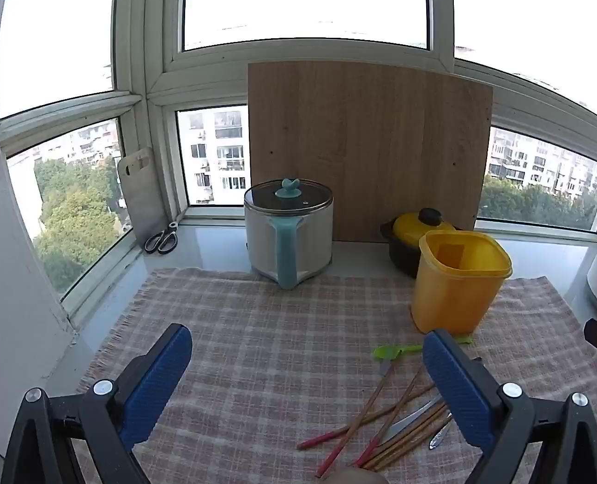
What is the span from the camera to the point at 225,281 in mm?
546

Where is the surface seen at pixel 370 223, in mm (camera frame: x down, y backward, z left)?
(-43, -652, -168)

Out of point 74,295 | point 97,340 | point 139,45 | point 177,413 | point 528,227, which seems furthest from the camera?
point 528,227

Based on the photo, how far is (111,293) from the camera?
506 mm

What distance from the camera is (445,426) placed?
0.897 ft

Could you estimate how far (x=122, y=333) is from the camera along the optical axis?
41.6cm

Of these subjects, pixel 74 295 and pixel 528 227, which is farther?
pixel 528 227

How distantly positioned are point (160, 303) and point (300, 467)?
0.38 meters

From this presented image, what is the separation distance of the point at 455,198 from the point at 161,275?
69.0 centimetres

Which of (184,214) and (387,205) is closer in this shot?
(387,205)

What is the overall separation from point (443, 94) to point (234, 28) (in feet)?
1.63

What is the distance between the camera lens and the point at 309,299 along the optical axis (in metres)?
0.50

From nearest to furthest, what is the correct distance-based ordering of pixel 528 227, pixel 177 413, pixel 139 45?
pixel 177 413 < pixel 139 45 < pixel 528 227

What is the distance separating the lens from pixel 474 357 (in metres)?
0.36

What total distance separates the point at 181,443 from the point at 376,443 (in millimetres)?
236

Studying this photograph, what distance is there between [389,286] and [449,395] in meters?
0.47

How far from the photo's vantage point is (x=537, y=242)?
0.67m

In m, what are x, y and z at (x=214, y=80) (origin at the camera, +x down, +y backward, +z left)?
(-0.371, -0.560, 0.194)

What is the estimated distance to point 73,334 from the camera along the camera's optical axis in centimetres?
39.3

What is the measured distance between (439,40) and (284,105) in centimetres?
39.3

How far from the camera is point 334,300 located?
1.628 feet

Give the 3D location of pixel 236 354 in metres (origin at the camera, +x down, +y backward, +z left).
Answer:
(0.167, -0.396, 0.094)
